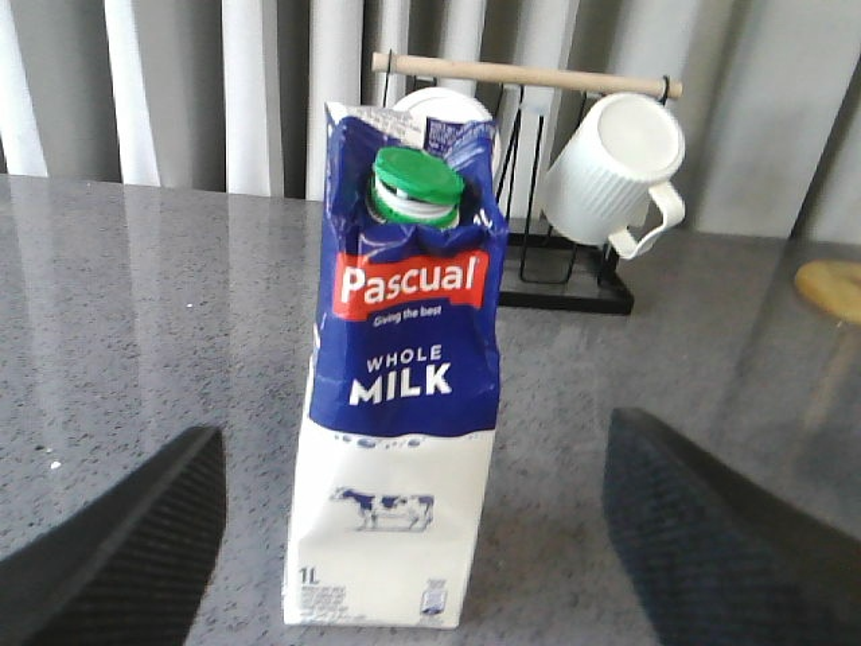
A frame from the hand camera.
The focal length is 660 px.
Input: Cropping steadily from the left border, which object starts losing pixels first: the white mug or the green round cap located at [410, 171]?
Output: the green round cap
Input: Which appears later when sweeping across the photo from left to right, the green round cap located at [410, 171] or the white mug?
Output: the white mug
